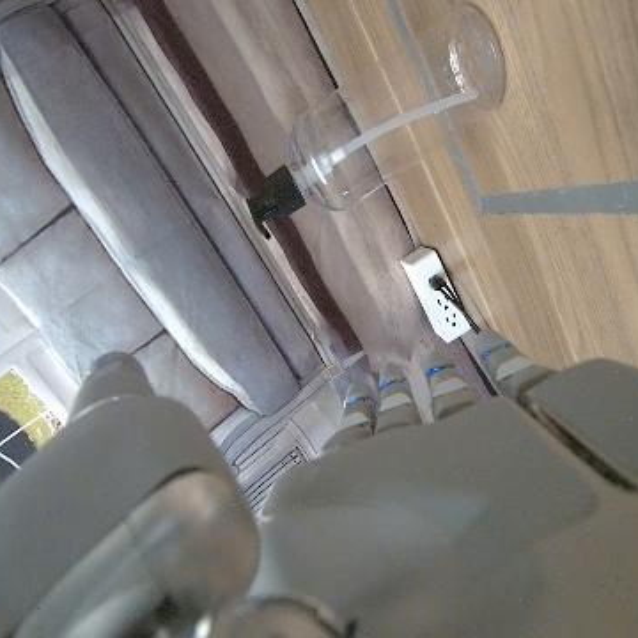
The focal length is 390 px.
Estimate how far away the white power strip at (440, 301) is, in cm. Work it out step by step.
Physical size ≈ 14.8 cm
Opposite edges: (415, 250), (458, 337)
Size in the image = sqrt((458 - 415)^2 + (337 - 250)^2) = 97 px
Distance from the camera = focal length * physical size / size in the image = 390 * 14.8 / 97 = 59.5 cm
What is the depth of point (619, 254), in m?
0.246
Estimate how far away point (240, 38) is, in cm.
54.8
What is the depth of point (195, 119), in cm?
53.8
